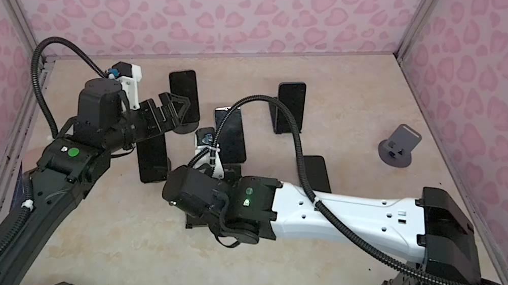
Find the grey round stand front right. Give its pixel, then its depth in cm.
(396, 151), 95.7 cm
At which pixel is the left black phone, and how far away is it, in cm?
(152, 155), 90.9 cm
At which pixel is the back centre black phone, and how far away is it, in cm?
(184, 82), 98.7 cm
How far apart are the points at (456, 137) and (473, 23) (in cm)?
30.8
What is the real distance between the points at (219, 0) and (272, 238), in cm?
74.7
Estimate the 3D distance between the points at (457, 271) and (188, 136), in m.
0.709
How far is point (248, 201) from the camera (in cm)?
52.4
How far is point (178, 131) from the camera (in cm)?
104.9
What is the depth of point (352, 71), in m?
1.205
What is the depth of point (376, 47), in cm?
125.5
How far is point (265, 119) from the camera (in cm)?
107.6
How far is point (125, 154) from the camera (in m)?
0.662
